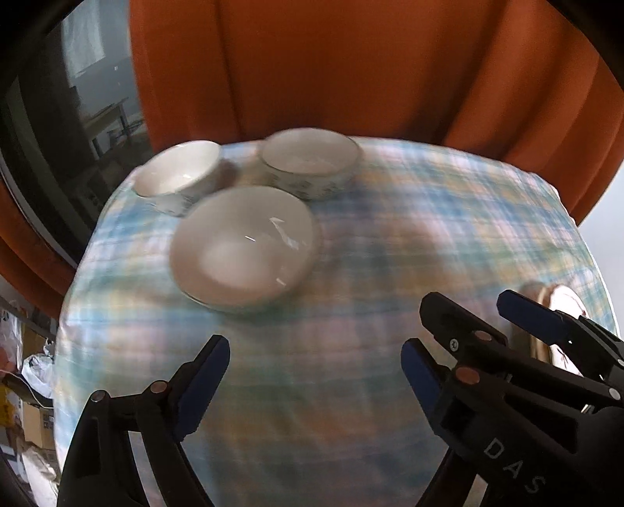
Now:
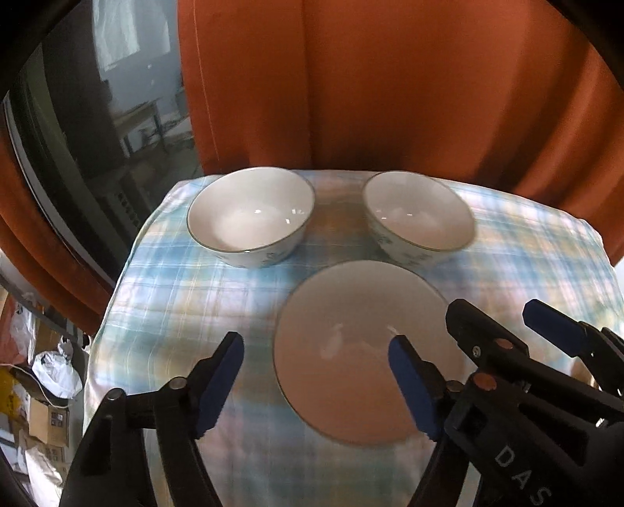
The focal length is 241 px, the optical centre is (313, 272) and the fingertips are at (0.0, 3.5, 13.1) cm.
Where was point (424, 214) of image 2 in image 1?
[320, 159]
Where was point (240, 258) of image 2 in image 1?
[166, 203]
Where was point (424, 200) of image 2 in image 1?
[320, 148]
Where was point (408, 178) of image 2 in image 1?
[304, 133]
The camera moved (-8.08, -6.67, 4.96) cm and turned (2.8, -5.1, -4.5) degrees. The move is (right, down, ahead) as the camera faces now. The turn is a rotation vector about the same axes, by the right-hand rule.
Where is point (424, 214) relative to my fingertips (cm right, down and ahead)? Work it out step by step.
In image 1: (320, 159)
Lens distortion: too large to triangulate
Depth by eye: about 25.9 cm
Right of the camera: about 13.2 cm
Down from the camera: about -6.9 cm
From the fingertips = (right, down, depth) - fingertips = (13.2, -6.9, 25.9) - (0.0, 3.5, 13.1) = (13.2, -10.4, 12.8) cm
If I closed now, would that point be between the fingertips? no
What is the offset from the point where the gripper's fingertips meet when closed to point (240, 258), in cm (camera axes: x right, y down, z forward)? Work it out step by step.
In image 1: (166, 203)
Lens distortion: too large to triangulate
Depth by eye: about 18.8 cm
Right of the camera: about -5.9 cm
Down from the camera: about -1.1 cm
From the fingertips = (right, down, depth) - fingertips = (-5.9, -1.1, 18.8) - (0.0, 3.5, 13.1) = (-5.9, -4.6, 5.7) cm
If I closed now, would that point be between the fingertips? no
